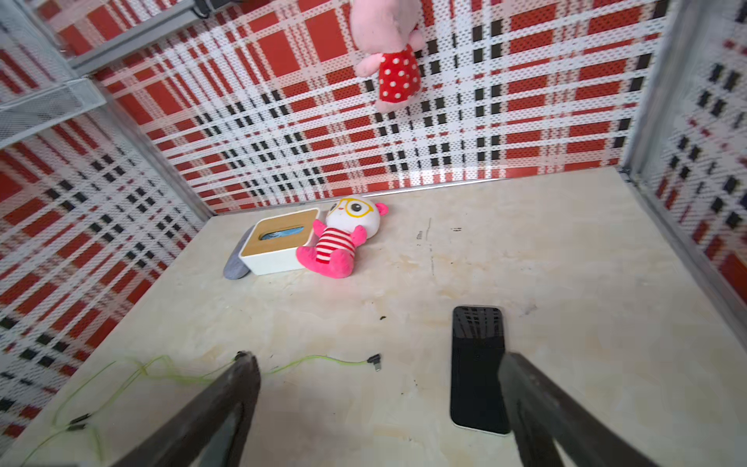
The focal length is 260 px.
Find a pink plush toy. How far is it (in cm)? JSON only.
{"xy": [354, 218], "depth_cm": 52.9}
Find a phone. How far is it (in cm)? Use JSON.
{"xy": [478, 344], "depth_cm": 36.2}
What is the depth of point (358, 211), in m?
0.536
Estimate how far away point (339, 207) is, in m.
0.549
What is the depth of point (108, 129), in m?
0.711
